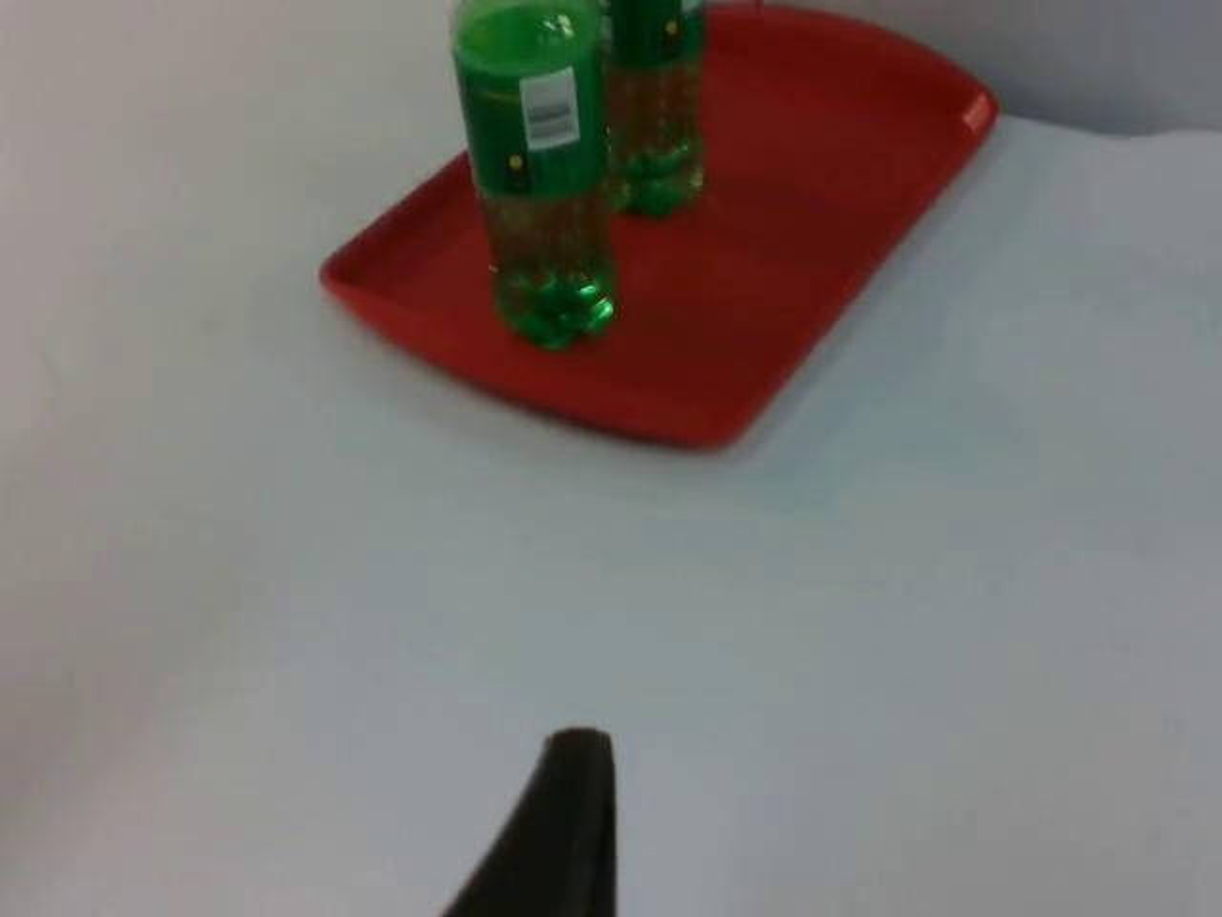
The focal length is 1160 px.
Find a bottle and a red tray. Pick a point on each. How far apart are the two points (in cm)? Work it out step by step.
Bottle: at (527, 56), depth ≈ 47.4 cm
Red tray: at (842, 125), depth ≈ 70.6 cm
Gap in the image plane ≈ 18.0 cm
Depth gap = 70.6 − 47.4 = 23.2 cm
Straight-line distance = √(gap in the image plane² + depth gap²) = √(18.0² + 23.2²) = 29.4 cm
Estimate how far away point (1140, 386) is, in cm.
54.7
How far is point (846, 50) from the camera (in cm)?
72.7
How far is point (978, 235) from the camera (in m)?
0.63
